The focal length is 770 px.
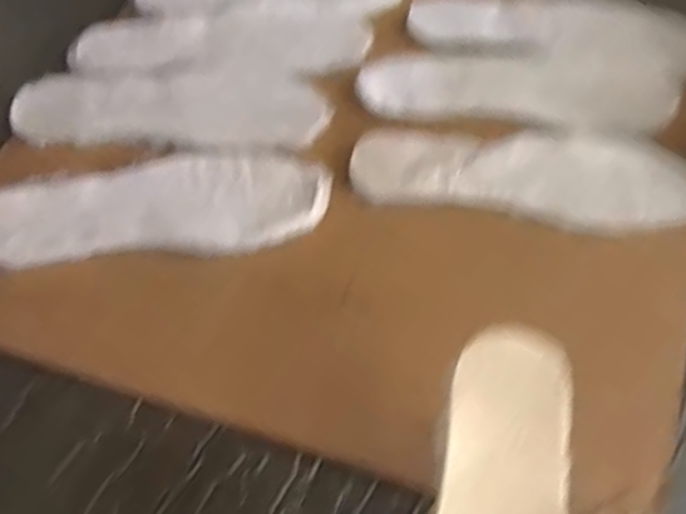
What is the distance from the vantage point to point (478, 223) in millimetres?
621

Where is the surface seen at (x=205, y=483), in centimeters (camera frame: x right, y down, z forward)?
(-9.3, 15.3, 51.9)

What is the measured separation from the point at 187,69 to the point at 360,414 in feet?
1.248

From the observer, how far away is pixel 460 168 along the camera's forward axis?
653 millimetres

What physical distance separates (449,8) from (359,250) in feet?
0.998

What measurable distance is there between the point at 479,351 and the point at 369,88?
1.091ft

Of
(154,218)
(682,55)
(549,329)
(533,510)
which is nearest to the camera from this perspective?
(533,510)

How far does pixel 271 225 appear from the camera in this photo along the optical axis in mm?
622

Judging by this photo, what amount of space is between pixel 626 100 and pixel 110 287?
46.7 centimetres

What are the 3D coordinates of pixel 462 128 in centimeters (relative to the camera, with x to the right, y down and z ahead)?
(10.5, -11.3, 67.6)

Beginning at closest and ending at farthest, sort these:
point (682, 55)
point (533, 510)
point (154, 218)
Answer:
1. point (533, 510)
2. point (154, 218)
3. point (682, 55)

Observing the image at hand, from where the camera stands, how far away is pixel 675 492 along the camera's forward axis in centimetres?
50.5

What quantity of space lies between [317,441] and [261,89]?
1.090ft

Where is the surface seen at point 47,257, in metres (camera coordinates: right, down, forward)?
(-0.236, 0.000, 0.613)

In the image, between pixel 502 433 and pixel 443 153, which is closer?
pixel 502 433

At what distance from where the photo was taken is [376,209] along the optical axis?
629 millimetres

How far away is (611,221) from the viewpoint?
2.000 ft

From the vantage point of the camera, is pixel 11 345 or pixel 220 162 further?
pixel 220 162

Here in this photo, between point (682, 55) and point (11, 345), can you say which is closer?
point (11, 345)

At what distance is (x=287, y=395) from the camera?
1.890 feet

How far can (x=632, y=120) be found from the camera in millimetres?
661

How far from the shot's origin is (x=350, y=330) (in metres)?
0.587

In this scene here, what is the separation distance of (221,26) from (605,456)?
531 millimetres
